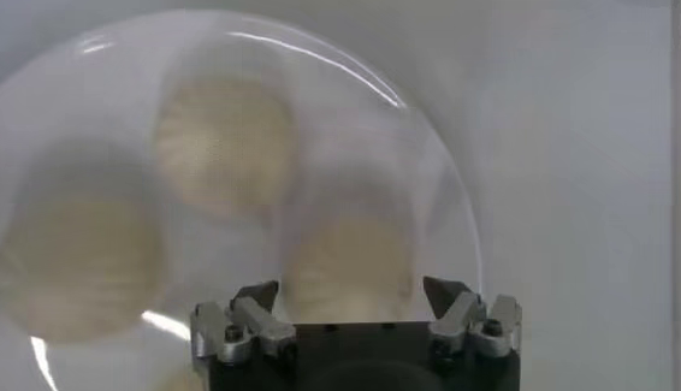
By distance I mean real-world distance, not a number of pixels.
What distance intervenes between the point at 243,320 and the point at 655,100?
34.6 centimetres

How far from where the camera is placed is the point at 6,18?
0.237m

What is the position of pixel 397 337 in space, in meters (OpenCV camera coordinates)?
(0.022, 0.054, 0.150)

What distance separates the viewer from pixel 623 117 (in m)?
0.304

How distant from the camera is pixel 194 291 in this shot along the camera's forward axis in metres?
0.240

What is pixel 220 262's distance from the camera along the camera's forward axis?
0.243 metres

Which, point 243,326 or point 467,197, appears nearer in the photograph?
point 243,326

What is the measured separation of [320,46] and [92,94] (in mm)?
138

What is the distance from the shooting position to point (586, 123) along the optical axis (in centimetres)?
29.8

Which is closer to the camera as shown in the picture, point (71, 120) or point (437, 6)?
point (71, 120)

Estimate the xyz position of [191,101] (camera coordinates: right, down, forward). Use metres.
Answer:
(-0.090, -0.057, 0.243)

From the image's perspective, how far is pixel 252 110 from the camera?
24.9 cm

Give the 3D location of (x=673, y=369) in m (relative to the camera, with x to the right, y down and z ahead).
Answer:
(0.256, 0.134, 0.300)

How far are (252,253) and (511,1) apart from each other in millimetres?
258

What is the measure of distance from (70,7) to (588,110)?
360 mm

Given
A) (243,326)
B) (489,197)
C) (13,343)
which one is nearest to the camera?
(243,326)

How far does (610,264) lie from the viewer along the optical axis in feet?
0.970

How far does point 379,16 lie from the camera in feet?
0.904

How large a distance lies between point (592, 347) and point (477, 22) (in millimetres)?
252

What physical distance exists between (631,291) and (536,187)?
0.111 m

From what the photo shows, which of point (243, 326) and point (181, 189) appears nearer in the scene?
point (243, 326)

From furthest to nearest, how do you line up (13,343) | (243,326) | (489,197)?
(489,197) > (13,343) > (243,326)

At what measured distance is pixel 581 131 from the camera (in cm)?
29.7
